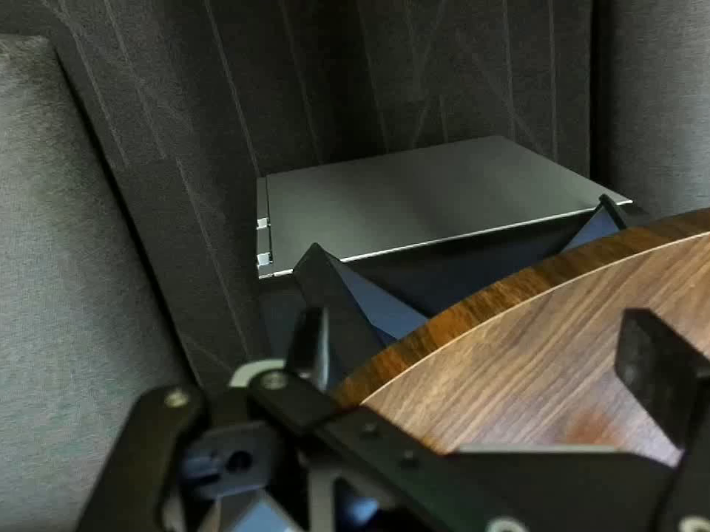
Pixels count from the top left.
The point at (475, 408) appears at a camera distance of 277 millimetres.
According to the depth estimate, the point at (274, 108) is 1195 millimetres from the camera.
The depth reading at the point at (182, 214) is 1256 millimetres.
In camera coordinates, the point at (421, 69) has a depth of 1210 millimetres.
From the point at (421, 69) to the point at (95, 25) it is 672 millimetres.
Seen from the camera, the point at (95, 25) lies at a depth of 1084 millimetres.
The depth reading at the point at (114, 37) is 1097 millimetres.
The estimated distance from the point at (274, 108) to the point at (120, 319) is 549 millimetres.
